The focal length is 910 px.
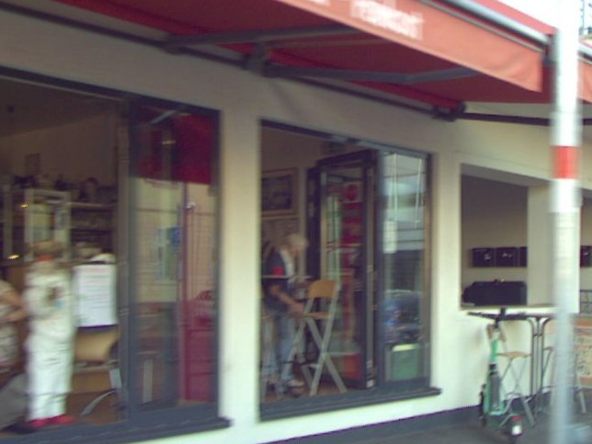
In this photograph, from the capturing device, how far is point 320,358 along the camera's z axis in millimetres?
9370

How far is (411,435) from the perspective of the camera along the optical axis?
860cm

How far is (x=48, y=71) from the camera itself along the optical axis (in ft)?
19.7

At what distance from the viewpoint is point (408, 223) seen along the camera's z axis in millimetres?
9226

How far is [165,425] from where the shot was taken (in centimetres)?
656

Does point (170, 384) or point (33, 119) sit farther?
point (33, 119)

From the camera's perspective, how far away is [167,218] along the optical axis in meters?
7.25

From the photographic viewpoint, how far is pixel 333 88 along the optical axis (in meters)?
8.12

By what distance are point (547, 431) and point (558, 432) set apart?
109mm

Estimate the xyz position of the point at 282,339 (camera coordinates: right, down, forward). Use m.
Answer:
(-0.13, 1.11, 8.89)

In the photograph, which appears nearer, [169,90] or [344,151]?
[169,90]

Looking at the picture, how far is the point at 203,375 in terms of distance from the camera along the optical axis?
7172 millimetres

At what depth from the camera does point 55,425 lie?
6162 mm

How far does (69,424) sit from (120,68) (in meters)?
2.37

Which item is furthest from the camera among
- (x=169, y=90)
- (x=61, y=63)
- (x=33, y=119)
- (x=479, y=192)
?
(x=479, y=192)

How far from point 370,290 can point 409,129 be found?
5.00 ft

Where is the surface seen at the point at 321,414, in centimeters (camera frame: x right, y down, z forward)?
(22, 160, 780)

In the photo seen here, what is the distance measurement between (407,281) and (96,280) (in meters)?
3.78

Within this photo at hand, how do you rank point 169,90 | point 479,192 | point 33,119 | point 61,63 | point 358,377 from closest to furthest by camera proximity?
point 61,63 → point 169,90 → point 358,377 → point 33,119 → point 479,192

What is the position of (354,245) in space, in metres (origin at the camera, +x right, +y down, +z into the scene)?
(0.59, 0.24, 9.31)

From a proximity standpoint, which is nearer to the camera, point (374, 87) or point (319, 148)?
point (374, 87)

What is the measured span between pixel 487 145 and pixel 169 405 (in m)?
4.91

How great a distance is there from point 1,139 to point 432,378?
898 centimetres
